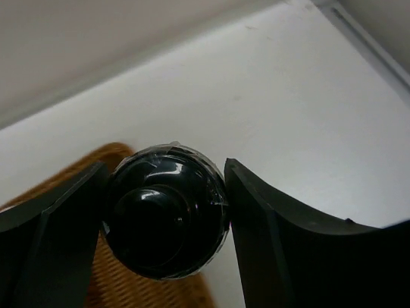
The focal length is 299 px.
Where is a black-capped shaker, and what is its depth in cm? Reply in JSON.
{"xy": [167, 220], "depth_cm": 10.3}
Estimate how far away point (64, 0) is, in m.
0.419
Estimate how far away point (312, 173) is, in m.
0.369
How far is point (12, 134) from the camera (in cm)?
52.9
